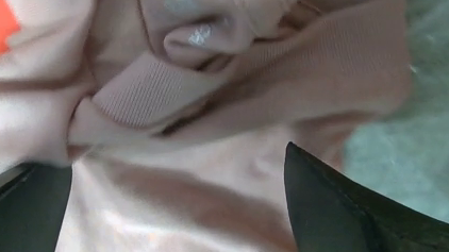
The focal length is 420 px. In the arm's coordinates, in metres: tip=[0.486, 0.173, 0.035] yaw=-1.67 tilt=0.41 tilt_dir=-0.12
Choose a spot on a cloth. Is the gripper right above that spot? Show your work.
Cloth: at (145, 17)
Going straight down, the gripper lands at: (175, 148)
Offset right in the picture ≈ -0.009 m
Offset up in the picture ≈ 0.048 m
Picture right, in the arm's axes = (cos(yaw), sin(yaw)) = (cos(-1.67), sin(-1.67)) = (-0.099, -0.995)
Picture up, in the arm's axes = (-sin(yaw), cos(yaw)) = (0.995, -0.099)
Move = offset right · picture right + offset up · picture up = -0.009 · (-0.099, -0.995) + 0.048 · (0.995, -0.099) = (0.049, 0.004) m
New position = tip + move = (0.486, 0.173) + (0.049, 0.004) = (0.535, 0.177) m
Length of the move = √(0.049² + 0.004²) = 0.049 m
Lined up (within 0.02 m)? 0.049 ≥ 0.02, so no
